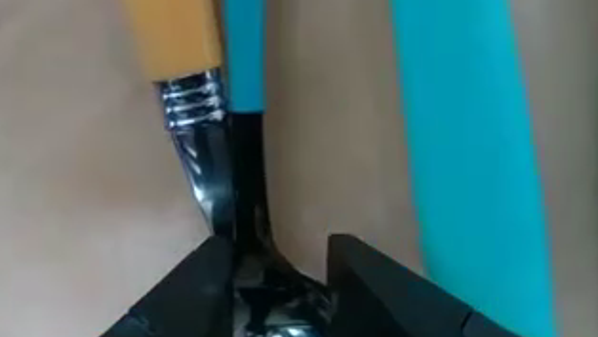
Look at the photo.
(1) Give me the range from the camera to the spot at (172, 52).
A: 13 centimeters
B: 19 centimeters
C: 9 centimeters
Solution: C: 9 centimeters
(2) Estimate the distance between the camera and the spot at (33, 50).
A: 5 centimeters
B: 10 centimeters
C: 2 centimeters
Solution: B: 10 centimeters
(3) Checking: how far is the spot at (44, 311) from my camera right now?
A: 32 centimeters
B: 19 centimeters
C: 12 centimeters
Solution: C: 12 centimeters
(4) Is the spot at (6, 25) more distant from the camera than 4.9 centimeters?
A: No
B: Yes
Solution: B: Yes
(5) Let me know whether the spot at (397, 107) is farther from the camera than 17 centimeters.
A: No
B: Yes
Solution: A: No
(6) What's the camera depth reading for the spot at (589, 296)?
A: 16 centimeters
B: 11 centimeters
C: 5 centimeters
D: 8 centimeters
Solution: B: 11 centimeters
(7) Estimate the camera's range to the spot at (570, 187).
A: 4 centimeters
B: 11 centimeters
C: 7 centimeters
Solution: B: 11 centimeters
(8) Estimate how far the spot at (570, 187) lies from the spot at (397, 107) in the physical scene. No need to be exact.
Solution: 3 centimeters
